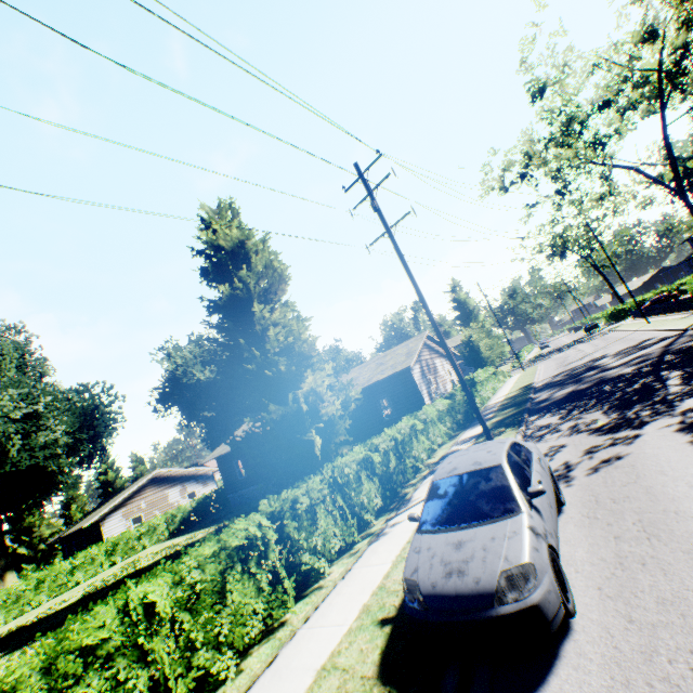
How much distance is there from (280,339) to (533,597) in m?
18.2

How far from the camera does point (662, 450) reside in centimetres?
715

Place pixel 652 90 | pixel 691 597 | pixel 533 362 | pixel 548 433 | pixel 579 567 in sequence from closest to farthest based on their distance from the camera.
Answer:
pixel 691 597 < pixel 579 567 < pixel 548 433 < pixel 652 90 < pixel 533 362

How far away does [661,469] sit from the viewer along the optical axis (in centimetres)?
646

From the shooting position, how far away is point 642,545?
4.74 m

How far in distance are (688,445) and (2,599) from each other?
32882 mm

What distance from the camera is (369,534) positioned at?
959cm

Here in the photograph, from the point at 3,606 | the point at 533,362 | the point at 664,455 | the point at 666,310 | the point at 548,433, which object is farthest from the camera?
the point at 533,362

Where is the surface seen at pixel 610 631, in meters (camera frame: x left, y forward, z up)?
(-2.81, 3.69, -3.04)

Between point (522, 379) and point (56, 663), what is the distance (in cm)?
3386

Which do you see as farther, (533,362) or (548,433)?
(533,362)

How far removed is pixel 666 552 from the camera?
4.43 m

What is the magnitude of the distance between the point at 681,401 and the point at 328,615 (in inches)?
415

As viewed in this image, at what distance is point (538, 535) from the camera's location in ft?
14.3

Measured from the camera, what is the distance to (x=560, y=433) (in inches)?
444

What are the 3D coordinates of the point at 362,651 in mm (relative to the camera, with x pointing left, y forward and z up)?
(-221, 4867, -4282)

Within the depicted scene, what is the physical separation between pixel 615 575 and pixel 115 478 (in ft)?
216

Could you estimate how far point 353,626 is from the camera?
5531 mm

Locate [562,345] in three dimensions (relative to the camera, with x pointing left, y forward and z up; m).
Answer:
(-36.76, 58.97, 0.09)

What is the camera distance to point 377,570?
709cm

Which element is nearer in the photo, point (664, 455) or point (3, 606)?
point (664, 455)

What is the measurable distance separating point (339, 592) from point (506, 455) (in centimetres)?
425

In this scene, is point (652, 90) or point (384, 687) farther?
point (652, 90)
